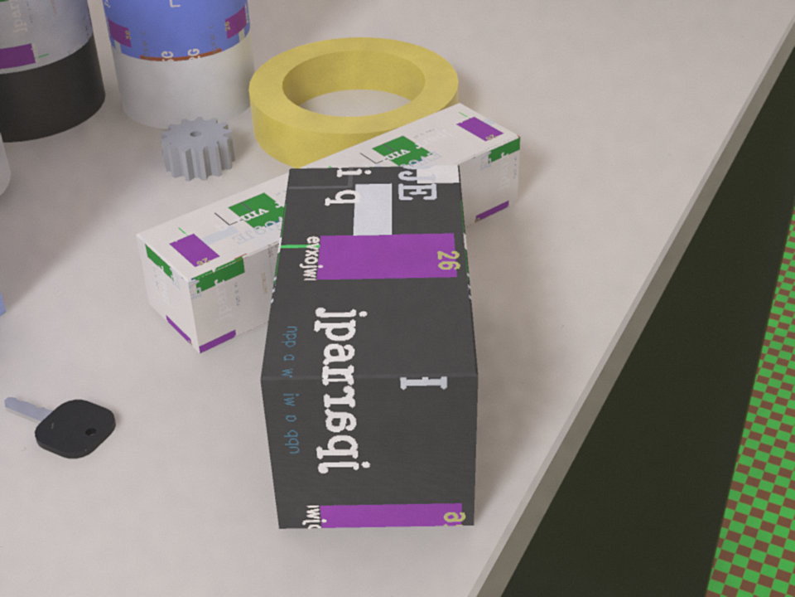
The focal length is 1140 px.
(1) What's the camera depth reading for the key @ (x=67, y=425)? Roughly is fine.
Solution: 43 cm
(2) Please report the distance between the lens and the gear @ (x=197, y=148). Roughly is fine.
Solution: 57 cm
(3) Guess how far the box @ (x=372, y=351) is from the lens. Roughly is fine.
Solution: 36 cm
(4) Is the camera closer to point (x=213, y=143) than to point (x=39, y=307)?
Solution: no
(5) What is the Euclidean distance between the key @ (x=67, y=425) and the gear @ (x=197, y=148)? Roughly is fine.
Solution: 18 cm
